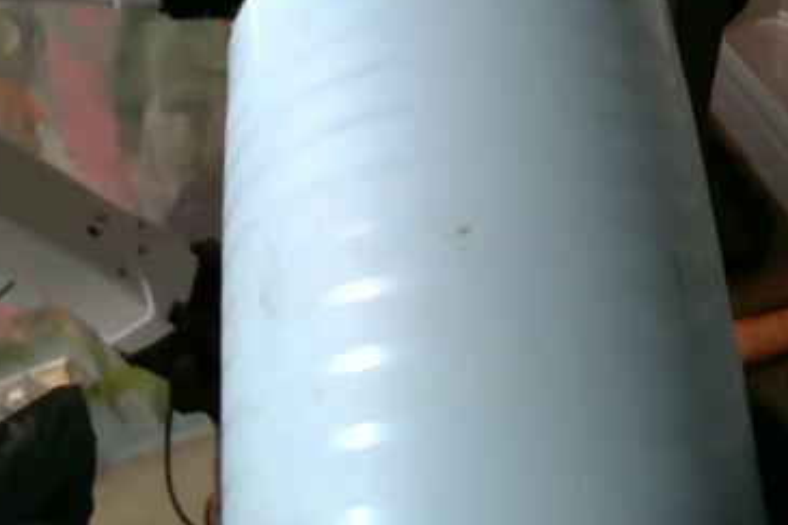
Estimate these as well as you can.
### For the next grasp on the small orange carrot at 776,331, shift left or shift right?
right

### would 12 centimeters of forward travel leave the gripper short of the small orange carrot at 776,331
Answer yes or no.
yes

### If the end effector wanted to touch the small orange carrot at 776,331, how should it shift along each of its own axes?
22.8 centimeters to the right, 19.2 centimeters down, 28.9 centimeters forward

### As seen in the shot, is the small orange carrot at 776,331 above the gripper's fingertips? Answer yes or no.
yes

